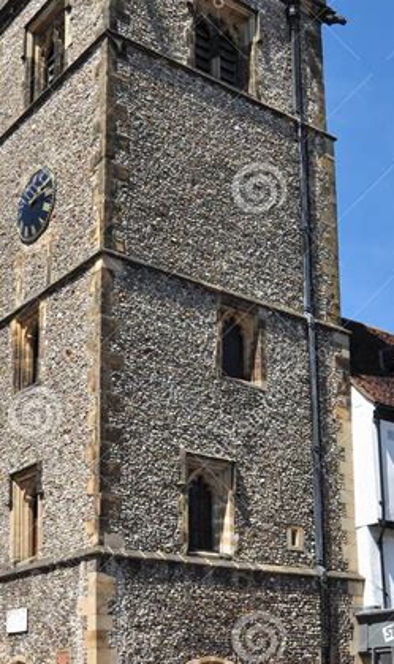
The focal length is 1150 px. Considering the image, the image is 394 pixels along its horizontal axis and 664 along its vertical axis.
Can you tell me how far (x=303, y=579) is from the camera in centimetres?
2148

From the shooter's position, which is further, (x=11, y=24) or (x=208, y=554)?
(x=11, y=24)

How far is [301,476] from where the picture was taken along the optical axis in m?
22.3

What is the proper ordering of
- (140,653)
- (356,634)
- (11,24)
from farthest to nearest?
(11,24) > (356,634) > (140,653)

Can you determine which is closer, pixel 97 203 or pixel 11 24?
pixel 97 203

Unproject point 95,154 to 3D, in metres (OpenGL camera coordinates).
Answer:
(-1.88, 3.30, -21.24)

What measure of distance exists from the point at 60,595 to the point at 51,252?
21.9 ft

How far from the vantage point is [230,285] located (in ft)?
73.1

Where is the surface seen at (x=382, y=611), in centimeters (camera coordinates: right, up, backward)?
(344, -519, -2166)

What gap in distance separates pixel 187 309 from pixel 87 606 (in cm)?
584

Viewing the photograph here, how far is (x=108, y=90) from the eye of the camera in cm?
2133

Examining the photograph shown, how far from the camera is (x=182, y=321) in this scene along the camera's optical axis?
69.3ft

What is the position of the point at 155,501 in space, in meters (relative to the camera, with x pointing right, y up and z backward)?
(-0.70, -2.89, -19.60)

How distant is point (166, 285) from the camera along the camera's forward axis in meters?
21.0

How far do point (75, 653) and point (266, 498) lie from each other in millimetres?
4839

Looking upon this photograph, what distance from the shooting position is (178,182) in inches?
867

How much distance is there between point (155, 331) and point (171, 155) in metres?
3.71

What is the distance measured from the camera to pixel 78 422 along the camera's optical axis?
1978 centimetres

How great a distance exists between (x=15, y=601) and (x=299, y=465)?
19.5 ft

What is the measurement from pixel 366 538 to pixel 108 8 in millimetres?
11460

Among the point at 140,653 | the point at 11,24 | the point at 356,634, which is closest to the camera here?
the point at 140,653

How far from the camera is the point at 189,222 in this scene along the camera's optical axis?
2194 centimetres
